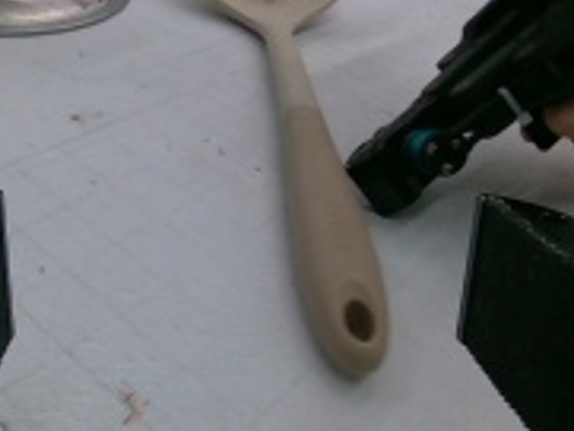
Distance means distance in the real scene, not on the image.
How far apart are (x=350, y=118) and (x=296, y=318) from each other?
5.25 inches

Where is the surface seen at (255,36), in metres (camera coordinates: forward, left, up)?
(0.367, 0.018, 0.096)

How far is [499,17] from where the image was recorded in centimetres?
26.5

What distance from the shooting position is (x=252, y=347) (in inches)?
7.49

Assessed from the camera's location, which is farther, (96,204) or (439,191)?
(439,191)

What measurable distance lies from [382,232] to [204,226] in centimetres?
6.3

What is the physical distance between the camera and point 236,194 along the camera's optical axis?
247 millimetres

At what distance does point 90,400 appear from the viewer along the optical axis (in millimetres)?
163

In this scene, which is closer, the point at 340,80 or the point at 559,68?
the point at 559,68

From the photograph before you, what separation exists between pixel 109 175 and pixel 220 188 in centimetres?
4.0

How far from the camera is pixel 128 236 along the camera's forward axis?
8.46 inches

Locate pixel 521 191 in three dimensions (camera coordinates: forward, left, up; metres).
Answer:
(0.293, -0.091, 0.010)

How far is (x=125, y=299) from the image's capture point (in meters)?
0.193

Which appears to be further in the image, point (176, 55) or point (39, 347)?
point (176, 55)

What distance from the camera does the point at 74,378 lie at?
0.167m

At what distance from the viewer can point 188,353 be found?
183 mm

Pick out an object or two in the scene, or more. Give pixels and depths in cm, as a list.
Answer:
- spoon (302, 96): 29.0 cm

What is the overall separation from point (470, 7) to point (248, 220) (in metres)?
0.315
